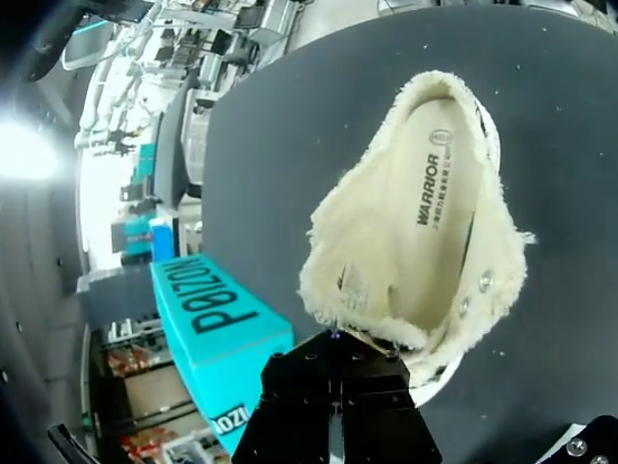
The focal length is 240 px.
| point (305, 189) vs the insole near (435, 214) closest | insole near (435, 214) |
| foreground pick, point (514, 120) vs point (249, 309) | point (514, 120) |
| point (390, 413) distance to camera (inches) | 2 |
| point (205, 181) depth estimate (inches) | 22 |
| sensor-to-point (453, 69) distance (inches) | 5 |
